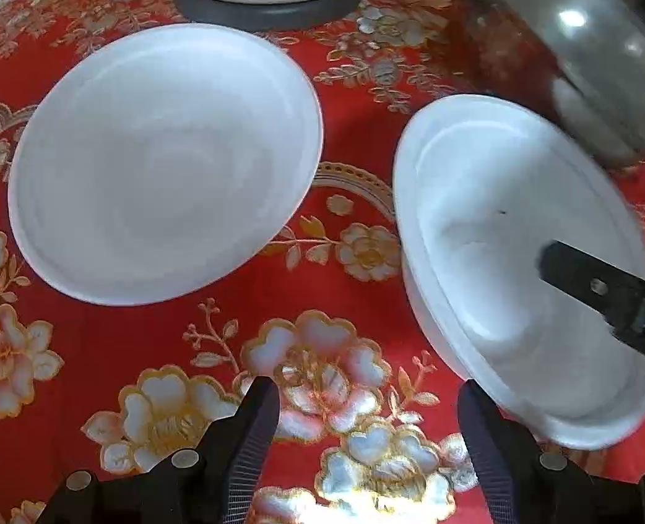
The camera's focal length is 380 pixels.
Is pixel column 566, row 119 nearer than 7cm to the camera or not? -> no
does the camera sit more than 10cm from the smaller white bowl @ column 164, row 164 -> yes
How far is pixel column 221, row 338 from where the picture was taken? (in cm) -> ~15.2cm
depth check: pixel column 587, row 436 beyond the red flowered tablecloth @ column 310, row 374? -> no
How far is the red flowered tablecloth @ column 310, row 374 from the smaller white bowl @ column 164, row 164? (in cm) -> ~11.7cm
What distance is pixel column 325, row 115 from the camera at? (in cm) -> ~19.2cm
What is the distance between the camera and pixel column 358, row 461? (in cm) -> ~14.3cm
